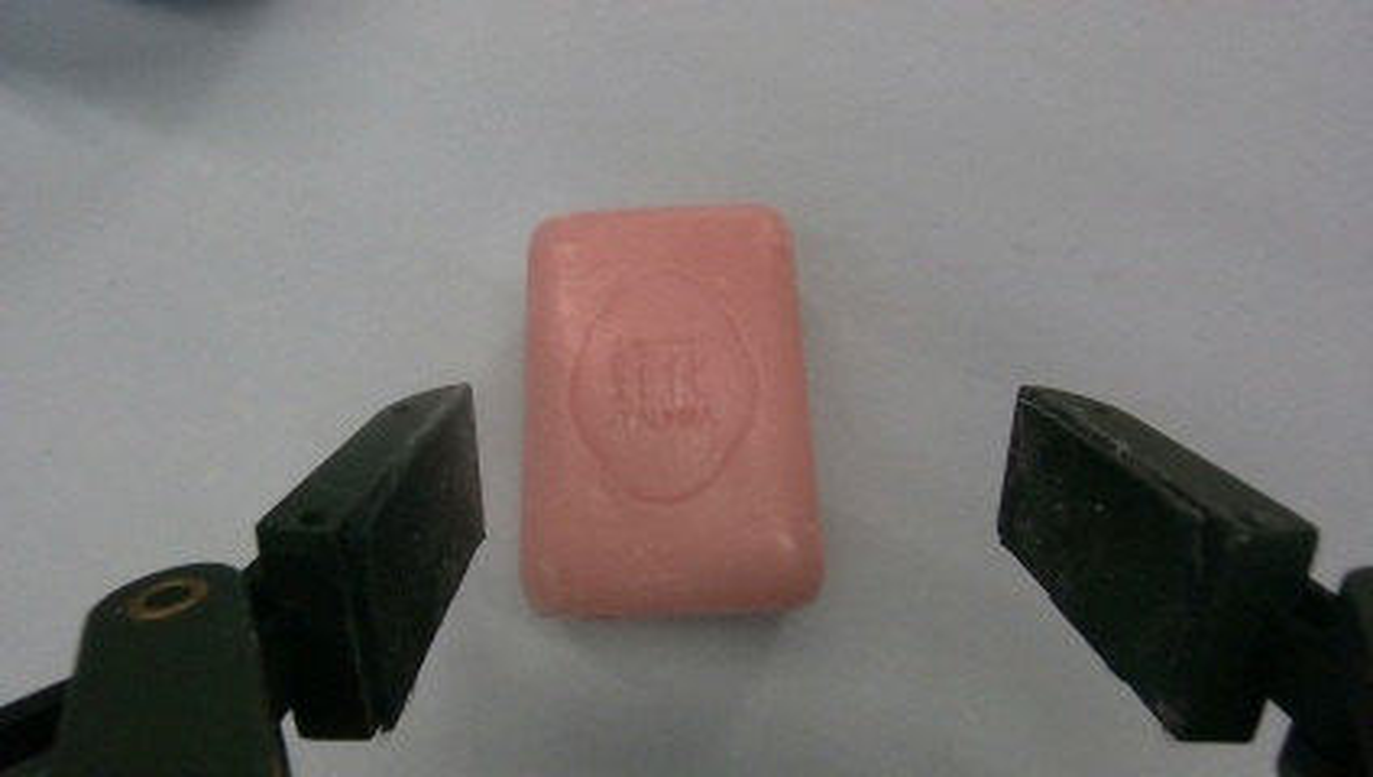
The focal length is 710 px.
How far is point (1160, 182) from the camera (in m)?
0.16
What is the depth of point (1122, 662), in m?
0.07
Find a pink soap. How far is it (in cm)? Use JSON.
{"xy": [668, 461], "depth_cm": 11.9}
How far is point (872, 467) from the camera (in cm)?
14.5
